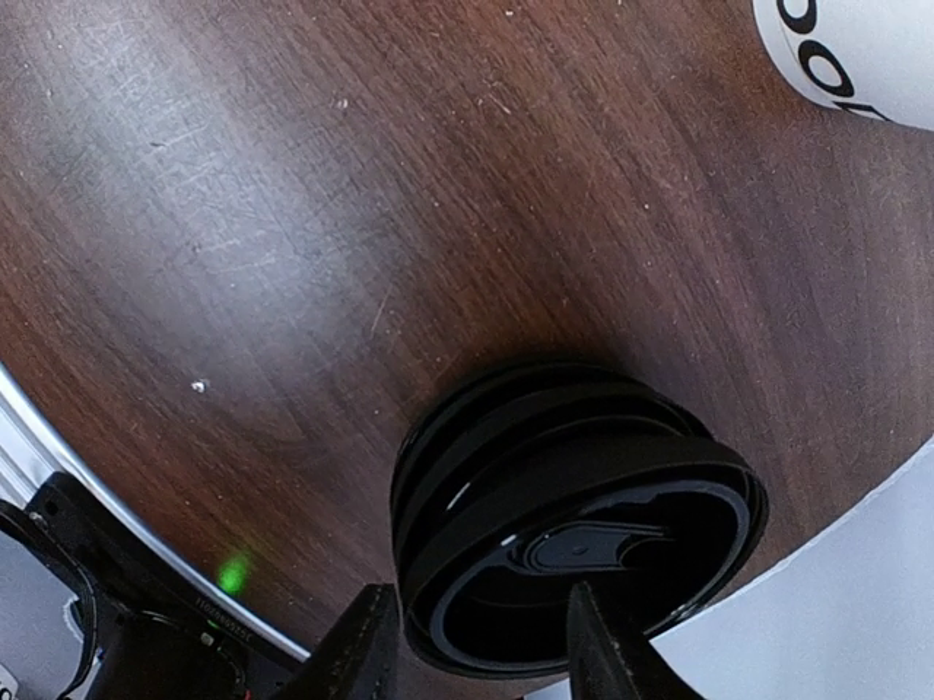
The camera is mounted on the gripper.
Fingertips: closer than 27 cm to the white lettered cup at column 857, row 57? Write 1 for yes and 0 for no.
1
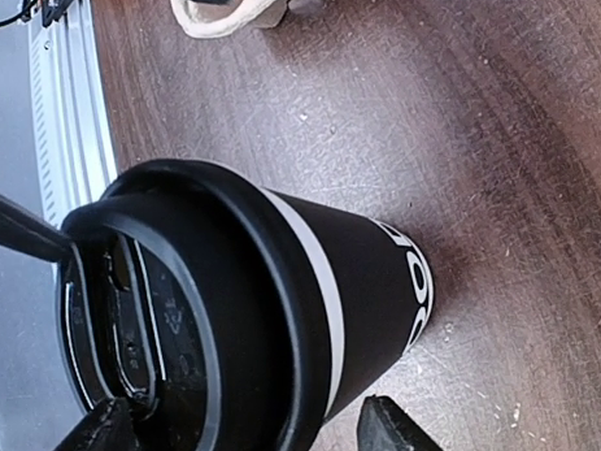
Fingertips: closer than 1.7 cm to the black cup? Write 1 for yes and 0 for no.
0
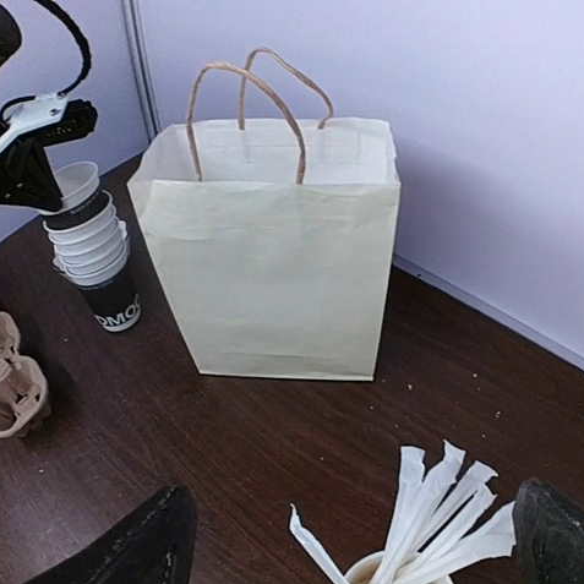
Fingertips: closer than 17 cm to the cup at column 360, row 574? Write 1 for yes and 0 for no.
0
